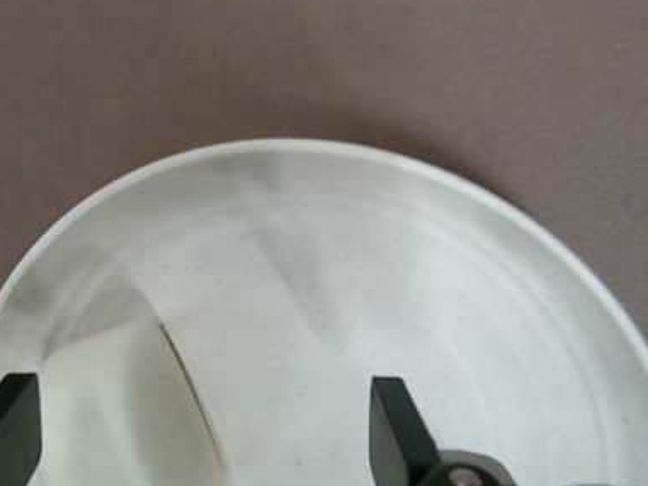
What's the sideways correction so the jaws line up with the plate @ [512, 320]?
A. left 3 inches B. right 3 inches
B
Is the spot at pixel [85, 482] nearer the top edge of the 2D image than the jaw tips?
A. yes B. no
B
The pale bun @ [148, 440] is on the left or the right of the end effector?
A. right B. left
B
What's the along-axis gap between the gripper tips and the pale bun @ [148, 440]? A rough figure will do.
1 inch
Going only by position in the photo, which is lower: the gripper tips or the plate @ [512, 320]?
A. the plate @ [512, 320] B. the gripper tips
B
